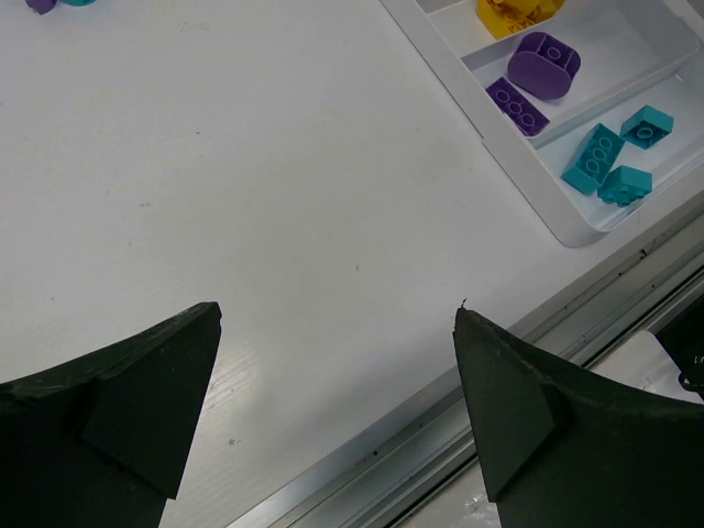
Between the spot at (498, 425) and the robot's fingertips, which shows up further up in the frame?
the robot's fingertips

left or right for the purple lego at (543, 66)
right

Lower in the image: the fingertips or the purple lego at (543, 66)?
the fingertips

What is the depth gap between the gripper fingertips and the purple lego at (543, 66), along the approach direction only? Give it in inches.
about 12.6 in

